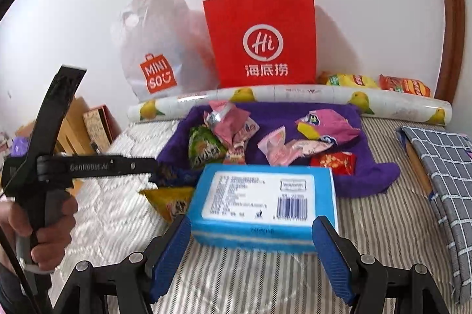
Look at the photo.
Query: Which direction should the printed paper roll be pushed, toward the camera or away from the camera, so it ends up the same distance from the lens as the blue tissue pack?
Result: toward the camera
Query: Tapping the printed paper roll on its right side as the camera sees it: will that move the printed paper roll away from the blue tissue pack?
Result: no
Query: Scanning the image like a line of Arabic text, which would you come to first, the printed paper roll or the blue tissue pack?
Result: the printed paper roll
